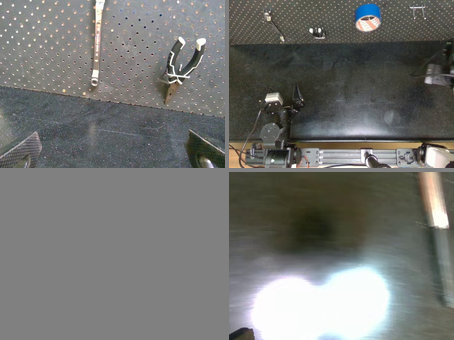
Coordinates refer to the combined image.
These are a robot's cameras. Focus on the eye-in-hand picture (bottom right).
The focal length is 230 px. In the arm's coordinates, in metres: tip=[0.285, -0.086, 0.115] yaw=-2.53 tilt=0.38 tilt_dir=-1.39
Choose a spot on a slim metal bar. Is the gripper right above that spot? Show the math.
Slim metal bar: at (435, 225)
Where the gripper would land: (345, 277)
Offset right in the image ≈ 0.083 m
Offset up in the image ≈ 0.049 m
Image right, in the arm's axes = (cos(yaw), sin(yaw)) = (cos(-2.53), sin(-2.53)) = (-0.819, -0.574)
Image up, in the arm's axes = (-sin(yaw), cos(yaw)) = (0.574, -0.819)
Move = offset right × image right + offset up × image up = 0.083 × (-0.819, -0.574) + 0.049 × (0.574, -0.819) = (-0.040, -0.088) m
New position = tip + move = (0.285, -0.086) + (-0.040, -0.088) = (0.245, -0.174) m
Length of the move = √((-0.040)² + (-0.088)²) = 0.097 m
Lined up (within 0.02 m)? 0.097 ≥ 0.02, so no
